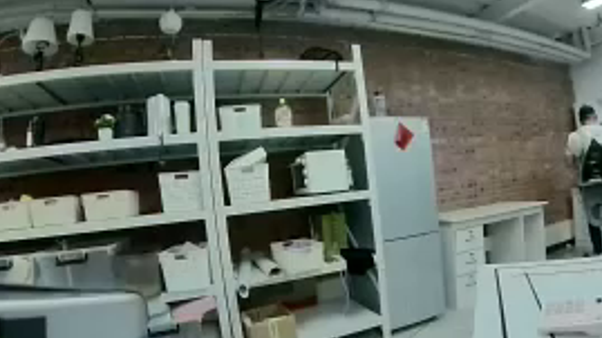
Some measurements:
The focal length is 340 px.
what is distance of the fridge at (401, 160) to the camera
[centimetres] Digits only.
226.1
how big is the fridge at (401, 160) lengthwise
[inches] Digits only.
57.3
